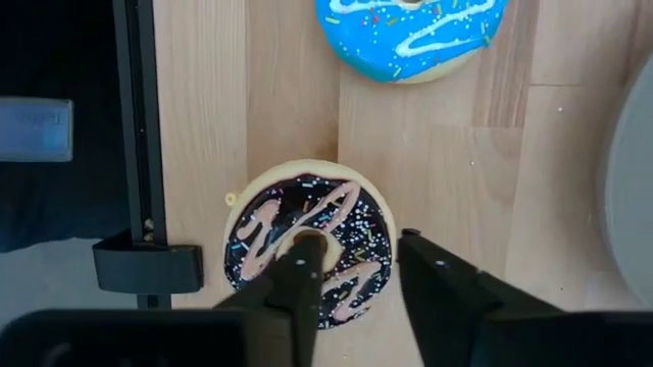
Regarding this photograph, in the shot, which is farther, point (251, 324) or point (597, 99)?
point (597, 99)

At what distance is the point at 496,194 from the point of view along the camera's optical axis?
6.79 inches

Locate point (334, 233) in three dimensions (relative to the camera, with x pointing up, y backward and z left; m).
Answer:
(-0.022, -0.148, -0.002)

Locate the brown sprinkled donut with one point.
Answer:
[359,237]

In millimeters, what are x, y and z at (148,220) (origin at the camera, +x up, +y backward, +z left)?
(-20, -179, 99)

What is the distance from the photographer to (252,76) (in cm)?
16.4

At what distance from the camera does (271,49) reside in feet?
0.529

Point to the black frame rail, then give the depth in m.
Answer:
[134,153], 0.170 m

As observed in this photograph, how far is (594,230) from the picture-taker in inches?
6.90

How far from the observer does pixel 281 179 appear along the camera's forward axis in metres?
0.145

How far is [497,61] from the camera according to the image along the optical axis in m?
0.161

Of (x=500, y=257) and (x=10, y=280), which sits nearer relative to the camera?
(x=500, y=257)

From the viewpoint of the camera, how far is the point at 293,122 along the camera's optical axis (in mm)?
167

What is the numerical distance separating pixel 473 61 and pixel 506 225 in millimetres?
87

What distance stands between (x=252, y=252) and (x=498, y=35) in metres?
0.156

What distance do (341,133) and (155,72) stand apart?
0.098m

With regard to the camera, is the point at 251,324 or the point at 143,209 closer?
the point at 251,324

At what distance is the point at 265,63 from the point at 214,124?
40 mm

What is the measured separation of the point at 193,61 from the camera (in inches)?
6.40
